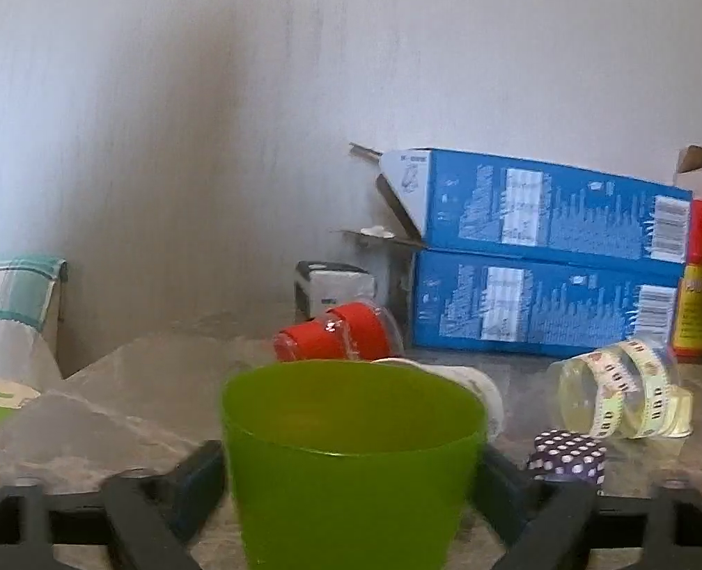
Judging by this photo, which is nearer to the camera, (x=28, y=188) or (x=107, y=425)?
(x=107, y=425)

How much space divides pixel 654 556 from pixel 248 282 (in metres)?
0.77

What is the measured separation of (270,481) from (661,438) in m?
0.31

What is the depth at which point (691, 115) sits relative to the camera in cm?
73.7

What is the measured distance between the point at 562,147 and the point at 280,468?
0.78 metres

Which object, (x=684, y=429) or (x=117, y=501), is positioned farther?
(x=684, y=429)

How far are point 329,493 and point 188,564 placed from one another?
0.04 metres

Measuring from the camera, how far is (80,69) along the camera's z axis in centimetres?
76.4

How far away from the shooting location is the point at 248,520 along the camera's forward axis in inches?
4.54

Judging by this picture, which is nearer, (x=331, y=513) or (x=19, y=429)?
(x=331, y=513)

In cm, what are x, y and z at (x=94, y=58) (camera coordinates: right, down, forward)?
(-43.9, -40.0, 76.2)

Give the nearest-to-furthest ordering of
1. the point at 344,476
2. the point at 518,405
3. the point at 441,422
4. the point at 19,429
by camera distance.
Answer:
the point at 344,476, the point at 441,422, the point at 19,429, the point at 518,405

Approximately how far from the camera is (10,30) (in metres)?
0.76

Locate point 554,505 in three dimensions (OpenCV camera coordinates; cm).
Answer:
(3.6, 3.9, 8.1)

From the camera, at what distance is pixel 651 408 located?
0.901ft

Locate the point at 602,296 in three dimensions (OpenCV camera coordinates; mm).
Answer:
(269, 9, 513)

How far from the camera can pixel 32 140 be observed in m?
0.78

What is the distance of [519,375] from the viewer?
0.45 metres

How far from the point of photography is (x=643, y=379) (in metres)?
0.28

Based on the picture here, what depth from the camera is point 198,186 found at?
0.78m

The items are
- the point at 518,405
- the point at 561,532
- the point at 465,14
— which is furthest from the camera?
the point at 465,14

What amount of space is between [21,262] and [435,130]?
68.6cm

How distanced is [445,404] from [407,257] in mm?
411
